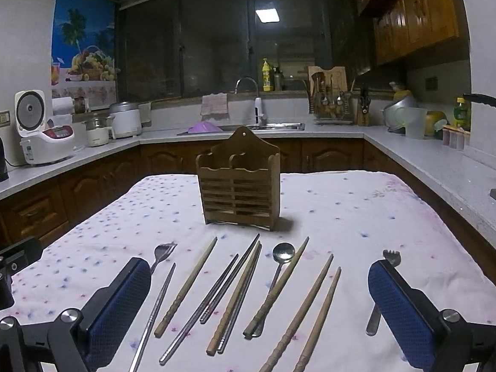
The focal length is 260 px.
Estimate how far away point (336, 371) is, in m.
0.194
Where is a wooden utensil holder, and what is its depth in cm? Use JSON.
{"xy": [239, 175], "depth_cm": 47.2}
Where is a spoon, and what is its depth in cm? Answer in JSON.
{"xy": [284, 250], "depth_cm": 39.8}
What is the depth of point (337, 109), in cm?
172.5
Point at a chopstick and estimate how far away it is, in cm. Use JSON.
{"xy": [305, 356], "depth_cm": 21.7}
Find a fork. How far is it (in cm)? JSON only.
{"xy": [388, 252], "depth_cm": 37.4}
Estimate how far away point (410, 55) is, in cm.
119.9
